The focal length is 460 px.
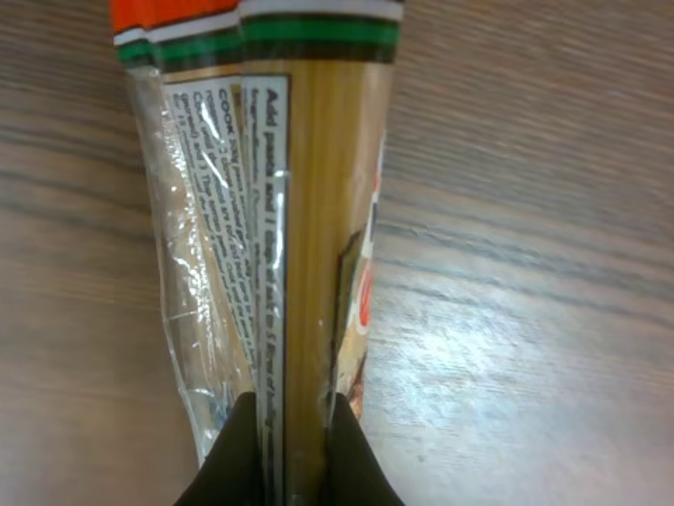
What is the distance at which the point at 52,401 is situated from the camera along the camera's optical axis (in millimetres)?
165

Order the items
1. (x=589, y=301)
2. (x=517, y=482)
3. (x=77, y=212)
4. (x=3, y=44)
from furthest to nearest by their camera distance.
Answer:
(x=517, y=482) → (x=589, y=301) → (x=77, y=212) → (x=3, y=44)

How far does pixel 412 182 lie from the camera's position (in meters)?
0.143

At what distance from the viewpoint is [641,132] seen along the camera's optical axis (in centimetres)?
14.5

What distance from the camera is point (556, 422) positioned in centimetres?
19.9

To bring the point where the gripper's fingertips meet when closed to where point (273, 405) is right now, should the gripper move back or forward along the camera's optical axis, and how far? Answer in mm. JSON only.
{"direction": "back", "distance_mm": 30}

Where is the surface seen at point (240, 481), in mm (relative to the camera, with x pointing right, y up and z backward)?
(-13, -30, -59)

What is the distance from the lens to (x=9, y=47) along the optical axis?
0.365ft

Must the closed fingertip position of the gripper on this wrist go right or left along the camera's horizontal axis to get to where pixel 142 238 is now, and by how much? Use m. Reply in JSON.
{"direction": "left", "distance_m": 0.052}

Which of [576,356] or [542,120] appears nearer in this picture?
[542,120]

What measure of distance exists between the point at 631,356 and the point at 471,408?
0.208 ft

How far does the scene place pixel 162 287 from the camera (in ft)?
0.483

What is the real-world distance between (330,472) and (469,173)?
0.348 ft

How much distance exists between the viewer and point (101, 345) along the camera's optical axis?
15.6cm

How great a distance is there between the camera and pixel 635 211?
157mm

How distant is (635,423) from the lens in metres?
0.204

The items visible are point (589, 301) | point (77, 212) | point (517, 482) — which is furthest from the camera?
point (517, 482)

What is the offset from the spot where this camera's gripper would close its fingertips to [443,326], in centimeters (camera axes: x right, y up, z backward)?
(4.8, 0.8, -7.5)

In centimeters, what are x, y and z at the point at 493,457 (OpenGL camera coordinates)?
(6.7, -8.9, -20.5)

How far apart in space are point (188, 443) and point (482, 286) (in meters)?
0.131

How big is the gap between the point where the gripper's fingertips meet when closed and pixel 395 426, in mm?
108

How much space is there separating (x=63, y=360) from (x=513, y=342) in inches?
6.55

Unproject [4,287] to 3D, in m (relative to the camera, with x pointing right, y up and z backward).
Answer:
(-0.111, -0.012, -0.141)

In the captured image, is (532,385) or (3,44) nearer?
(3,44)

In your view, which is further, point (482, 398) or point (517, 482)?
point (517, 482)

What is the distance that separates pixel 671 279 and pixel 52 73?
0.210 meters

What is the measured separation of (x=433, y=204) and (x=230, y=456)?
104 mm
